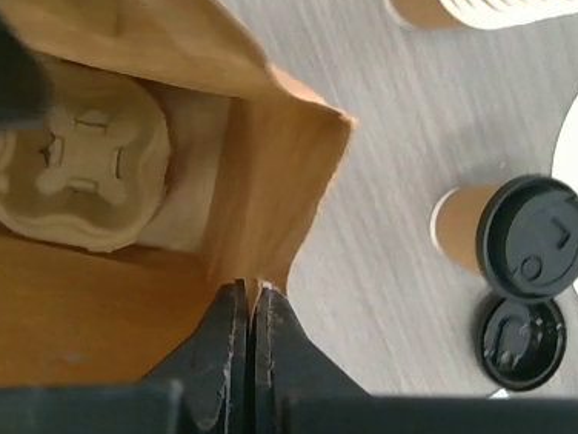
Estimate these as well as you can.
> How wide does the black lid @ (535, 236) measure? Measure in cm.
approximately 7.9 cm
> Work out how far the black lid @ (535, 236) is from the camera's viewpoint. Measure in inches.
approximately 15.6 in
